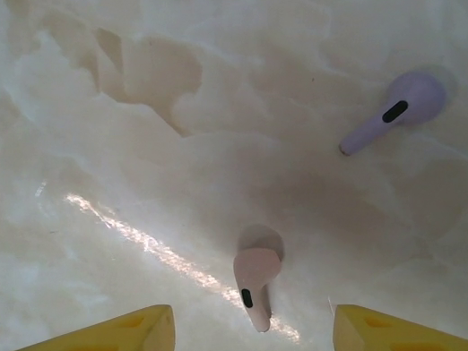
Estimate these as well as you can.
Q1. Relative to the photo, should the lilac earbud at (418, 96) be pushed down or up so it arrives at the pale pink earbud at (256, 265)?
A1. Down

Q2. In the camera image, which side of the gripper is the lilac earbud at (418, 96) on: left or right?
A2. Right

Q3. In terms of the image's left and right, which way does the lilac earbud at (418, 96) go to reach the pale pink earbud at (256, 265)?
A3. Left

